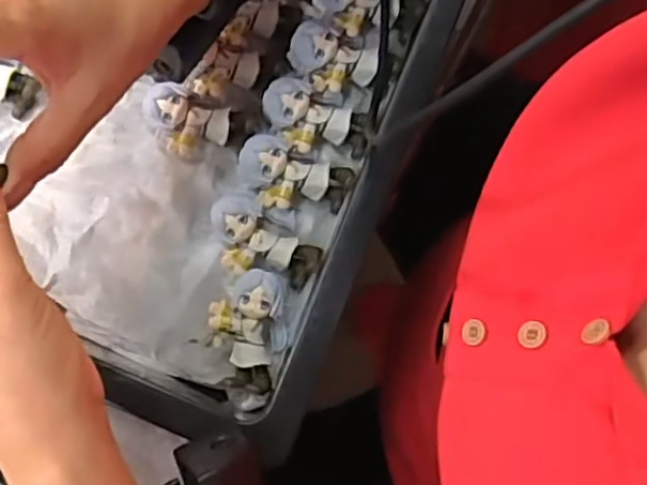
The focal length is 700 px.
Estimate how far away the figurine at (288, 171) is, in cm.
38.7
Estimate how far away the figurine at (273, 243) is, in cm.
38.1
